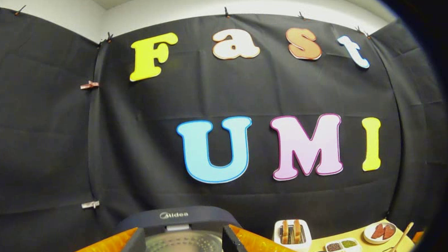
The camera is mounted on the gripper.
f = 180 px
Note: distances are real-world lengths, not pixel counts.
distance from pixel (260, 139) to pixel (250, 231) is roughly 457 millimetres
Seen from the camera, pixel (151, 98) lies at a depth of 827 millimetres.
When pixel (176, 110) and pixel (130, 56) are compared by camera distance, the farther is pixel (130, 56).
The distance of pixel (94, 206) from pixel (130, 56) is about 1028 millimetres.
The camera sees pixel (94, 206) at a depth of 630 millimetres.
